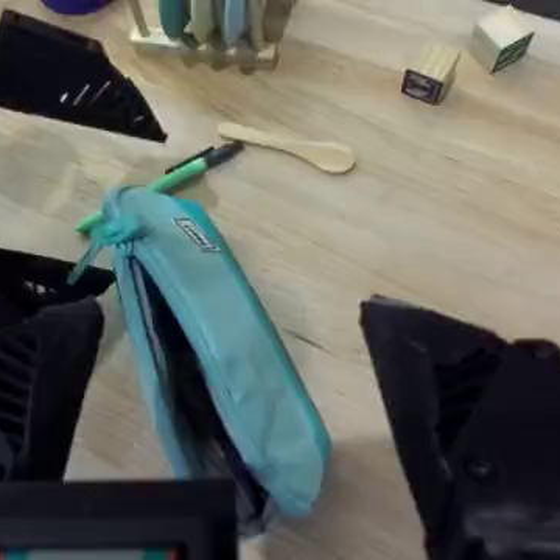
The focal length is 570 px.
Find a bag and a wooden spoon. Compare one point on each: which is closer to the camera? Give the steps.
Bag: pixel (237, 420), depth ≈ 30.1 cm
Wooden spoon: pixel (330, 156), depth ≈ 43.2 cm
Depths: 30.1 < 43.2
Closer: bag
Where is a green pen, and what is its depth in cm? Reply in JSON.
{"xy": [181, 173], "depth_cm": 44.1}
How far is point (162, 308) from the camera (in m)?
0.330
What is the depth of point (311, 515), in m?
0.360
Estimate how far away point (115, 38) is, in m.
0.504
